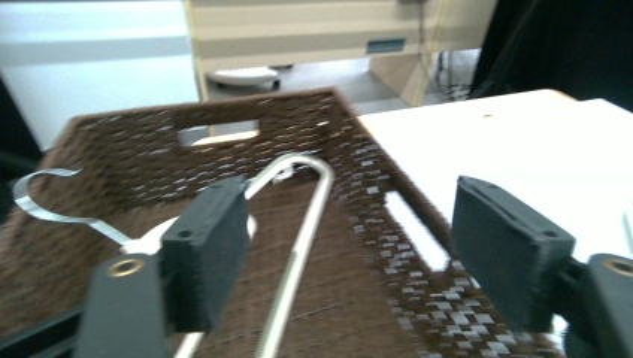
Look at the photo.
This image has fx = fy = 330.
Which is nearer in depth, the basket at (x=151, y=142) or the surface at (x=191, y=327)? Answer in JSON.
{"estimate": "surface at (x=191, y=327)"}
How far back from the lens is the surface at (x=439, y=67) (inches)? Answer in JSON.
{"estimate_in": 74.4}
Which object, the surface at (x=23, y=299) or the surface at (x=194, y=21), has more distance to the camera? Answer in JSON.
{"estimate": "surface at (x=194, y=21)"}
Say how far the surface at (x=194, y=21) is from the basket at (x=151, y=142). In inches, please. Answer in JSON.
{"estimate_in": 44.0}
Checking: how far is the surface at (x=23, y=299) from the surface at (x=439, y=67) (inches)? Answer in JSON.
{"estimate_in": 80.9}
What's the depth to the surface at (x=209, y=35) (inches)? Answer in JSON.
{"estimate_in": 50.7}
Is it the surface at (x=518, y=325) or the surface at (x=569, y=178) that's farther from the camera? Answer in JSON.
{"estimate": "surface at (x=569, y=178)"}
